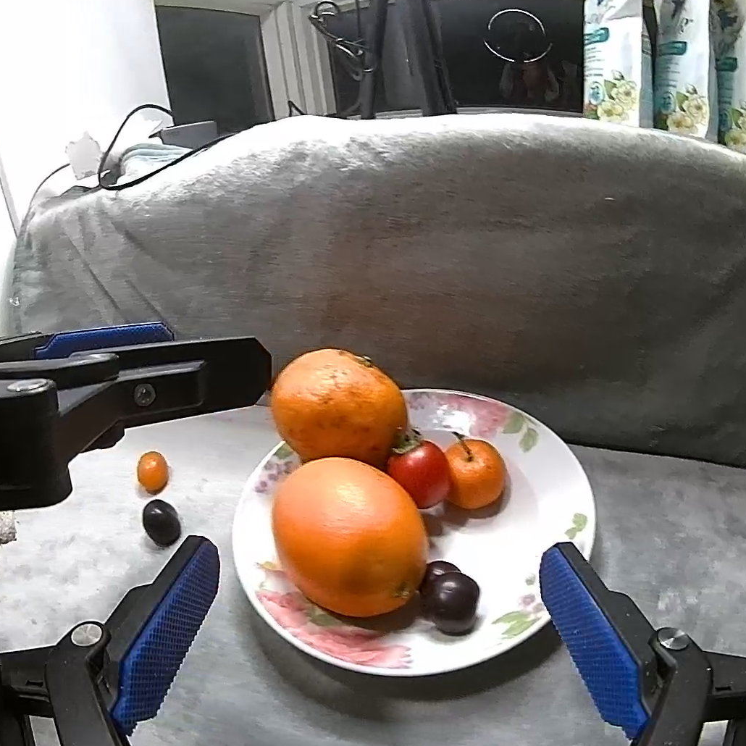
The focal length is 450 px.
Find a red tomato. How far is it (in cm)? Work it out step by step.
Position in the image: (421, 471)
Edges: (405, 451), (447, 497)
Span in pixels = √((447 - 405)² + (497 - 451)²) = 62 px
True span ≈ 3.1 cm
Distance = focal length × true span / span in pixels = 450 × 3.1 / 62 = 22.5 cm
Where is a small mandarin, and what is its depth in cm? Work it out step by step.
Position in the image: (475, 474)
Edges: (474, 439), (480, 510)
Span in pixels = √((480 - 474)² + (510 - 439)²) = 71 px
True span ≈ 3.8 cm
Distance = focal length × true span / span in pixels = 450 × 3.8 / 71 = 24.1 cm
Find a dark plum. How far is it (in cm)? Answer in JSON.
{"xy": [161, 522], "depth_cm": 24.1}
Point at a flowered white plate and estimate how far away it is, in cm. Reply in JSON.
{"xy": [562, 517], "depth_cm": 20.2}
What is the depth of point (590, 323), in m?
0.221
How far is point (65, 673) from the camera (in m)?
0.056
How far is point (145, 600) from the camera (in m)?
0.082
